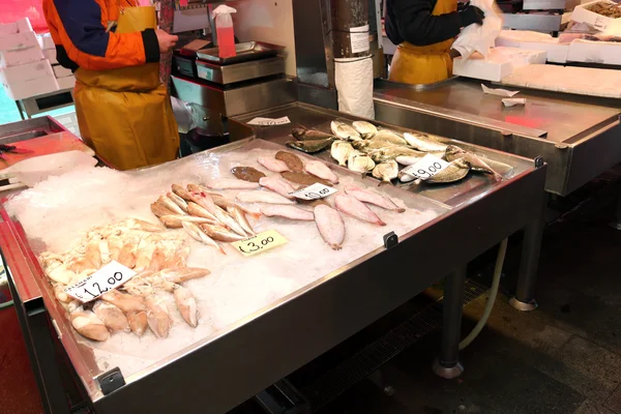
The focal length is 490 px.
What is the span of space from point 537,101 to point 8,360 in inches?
113

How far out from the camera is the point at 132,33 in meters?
2.26

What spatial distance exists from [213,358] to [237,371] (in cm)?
9

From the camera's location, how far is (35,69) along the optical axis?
15.1 feet

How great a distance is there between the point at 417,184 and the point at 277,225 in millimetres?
521

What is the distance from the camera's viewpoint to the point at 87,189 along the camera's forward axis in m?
1.74

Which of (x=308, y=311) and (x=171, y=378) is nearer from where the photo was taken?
(x=171, y=378)

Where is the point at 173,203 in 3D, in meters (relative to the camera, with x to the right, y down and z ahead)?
(-0.43, -0.01, 1.55)

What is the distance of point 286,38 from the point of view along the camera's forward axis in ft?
9.11

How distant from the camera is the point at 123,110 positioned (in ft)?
8.11

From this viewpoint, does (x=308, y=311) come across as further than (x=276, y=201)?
No

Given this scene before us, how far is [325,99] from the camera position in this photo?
2.65 m

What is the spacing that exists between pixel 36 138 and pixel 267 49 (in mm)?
1313

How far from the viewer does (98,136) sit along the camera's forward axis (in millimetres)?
2549

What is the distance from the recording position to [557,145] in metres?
1.90

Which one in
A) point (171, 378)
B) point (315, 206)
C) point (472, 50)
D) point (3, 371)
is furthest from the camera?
point (472, 50)

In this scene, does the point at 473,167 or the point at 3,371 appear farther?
the point at 3,371

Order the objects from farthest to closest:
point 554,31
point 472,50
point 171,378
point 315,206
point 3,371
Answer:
1. point 554,31
2. point 472,50
3. point 3,371
4. point 315,206
5. point 171,378

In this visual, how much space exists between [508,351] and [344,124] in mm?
1261

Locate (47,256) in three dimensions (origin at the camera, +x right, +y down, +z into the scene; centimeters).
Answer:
(-71, 13, 133)

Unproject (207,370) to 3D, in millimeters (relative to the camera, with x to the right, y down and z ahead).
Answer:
(-220, 348, 1049)

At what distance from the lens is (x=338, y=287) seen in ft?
4.08

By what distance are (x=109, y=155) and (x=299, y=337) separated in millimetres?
1821
